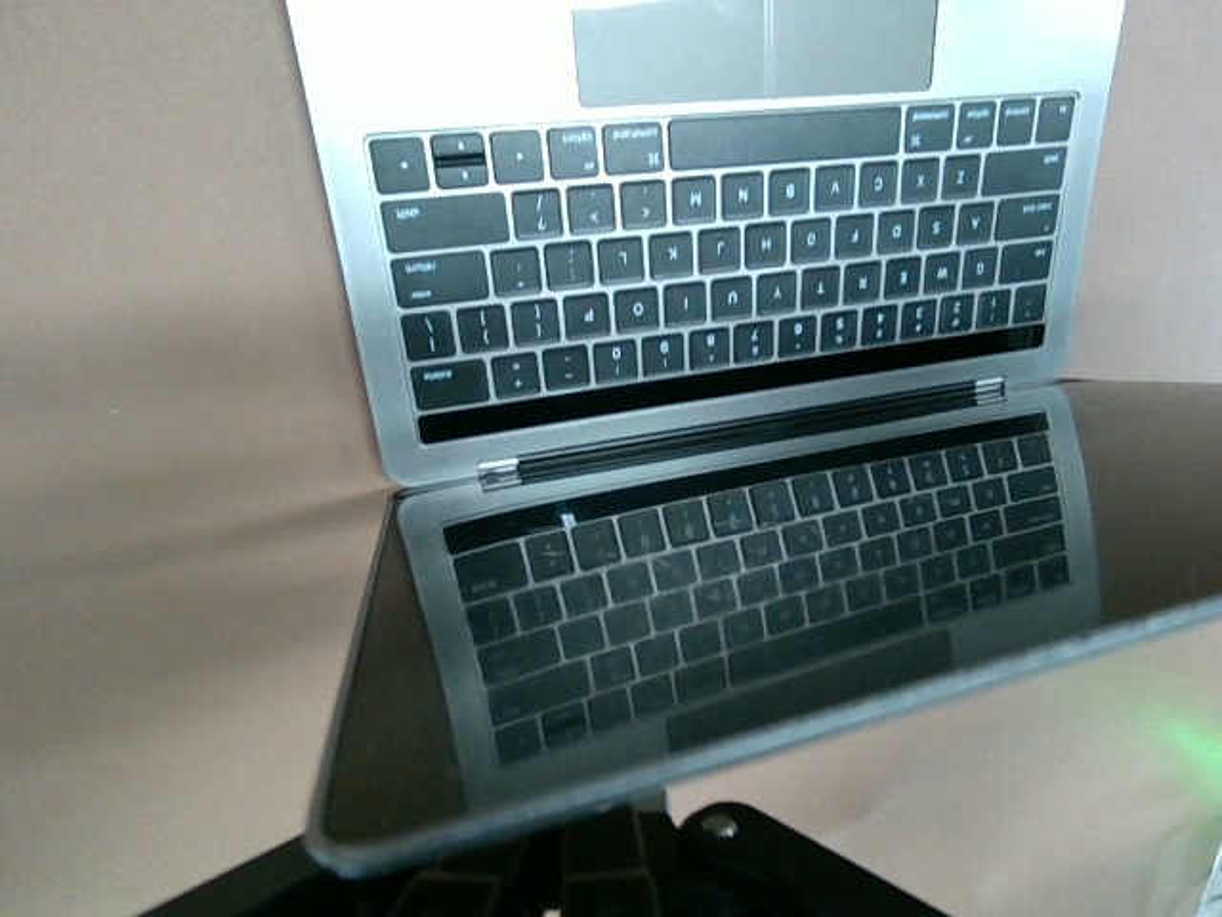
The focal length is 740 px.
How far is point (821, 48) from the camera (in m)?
0.260
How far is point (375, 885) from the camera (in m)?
0.104
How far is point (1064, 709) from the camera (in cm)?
44.7
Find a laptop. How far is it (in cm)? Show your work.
Position in the image: (711, 276)
Edges: (379, 437), (1074, 437)
Size in the image = 1074 − 379 = 695 px
Real size ≈ 25.4 cm
Distance = focal length × real size / size in the image = 740 × 25.4 / 695 = 27.0 cm
